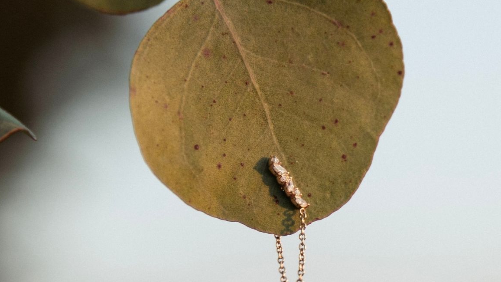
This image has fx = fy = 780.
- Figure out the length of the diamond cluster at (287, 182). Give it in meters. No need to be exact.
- approx. 0.01 meters
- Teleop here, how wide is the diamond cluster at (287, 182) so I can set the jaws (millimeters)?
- approx. 2 millimeters
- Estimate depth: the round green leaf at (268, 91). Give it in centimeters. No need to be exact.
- approx. 14 centimeters
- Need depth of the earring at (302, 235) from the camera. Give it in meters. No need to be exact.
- approx. 0.14 meters
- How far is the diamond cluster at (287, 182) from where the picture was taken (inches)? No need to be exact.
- approx. 5 inches
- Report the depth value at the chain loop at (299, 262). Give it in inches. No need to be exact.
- approx. 7 inches
